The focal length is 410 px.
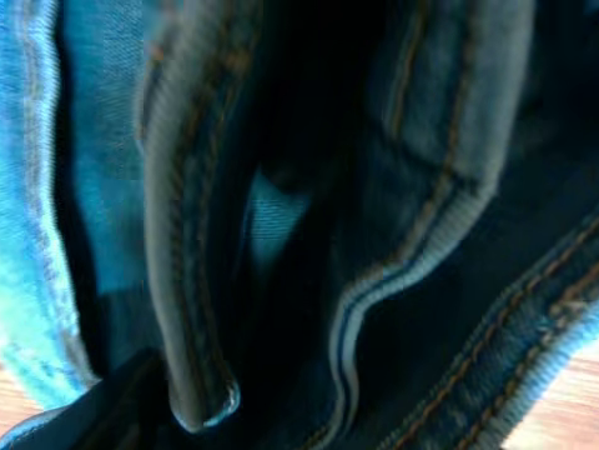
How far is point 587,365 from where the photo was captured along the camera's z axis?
0.24 meters

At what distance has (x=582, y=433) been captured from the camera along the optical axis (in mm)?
274

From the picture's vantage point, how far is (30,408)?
295 millimetres

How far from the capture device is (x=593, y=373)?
0.24 metres
